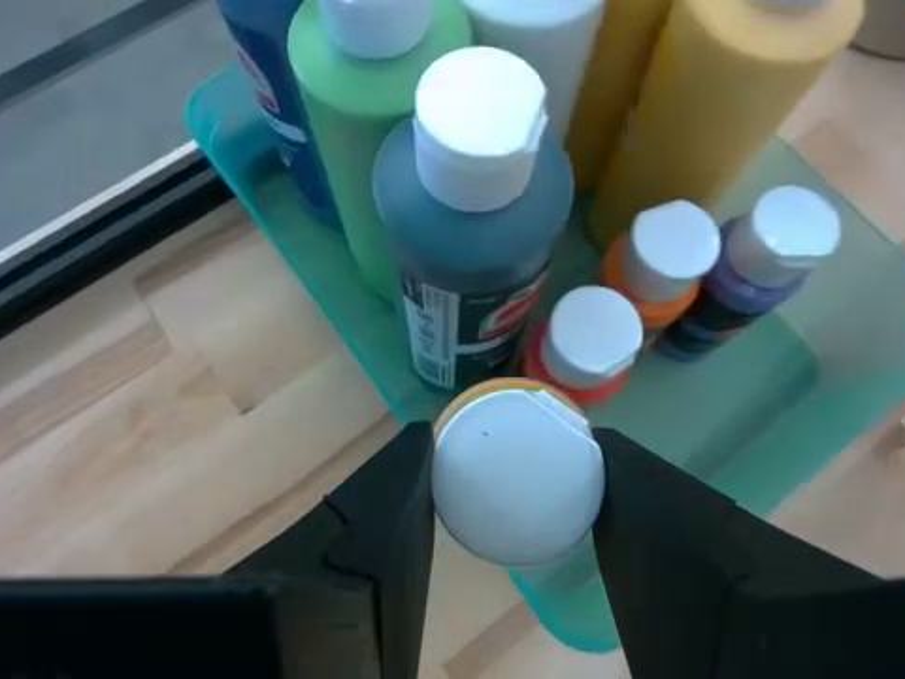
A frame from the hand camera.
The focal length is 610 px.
1. Determine the physical width of the white cap located at (479, 91). Spell it out.
One inch.
2. Estimate how far from the lens the translucent green tray is. Spell it out.
Eleven inches.
3. Checking: how far is the white cap located at (479, 91) from my camera right now? Spell it out.
Five inches.
